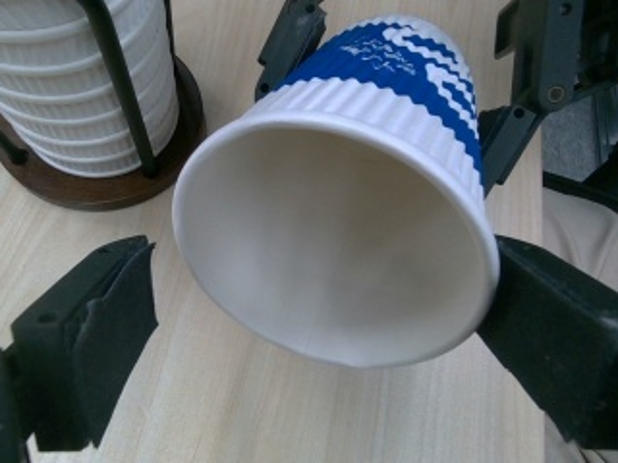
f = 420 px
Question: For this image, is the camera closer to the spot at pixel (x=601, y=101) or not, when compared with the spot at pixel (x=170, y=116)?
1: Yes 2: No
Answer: 2

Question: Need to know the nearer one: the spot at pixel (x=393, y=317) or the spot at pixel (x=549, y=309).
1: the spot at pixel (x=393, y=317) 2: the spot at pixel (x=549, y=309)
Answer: 2

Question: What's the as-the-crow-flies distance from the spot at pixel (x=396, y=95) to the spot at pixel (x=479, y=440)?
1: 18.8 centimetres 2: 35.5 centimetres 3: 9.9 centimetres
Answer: 1

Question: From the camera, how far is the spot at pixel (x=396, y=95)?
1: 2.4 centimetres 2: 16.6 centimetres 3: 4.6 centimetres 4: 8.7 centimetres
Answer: 4

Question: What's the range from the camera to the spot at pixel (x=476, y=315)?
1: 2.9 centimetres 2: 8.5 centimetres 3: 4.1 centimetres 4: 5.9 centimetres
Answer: 2

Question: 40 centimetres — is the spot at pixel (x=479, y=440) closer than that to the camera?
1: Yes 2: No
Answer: 1

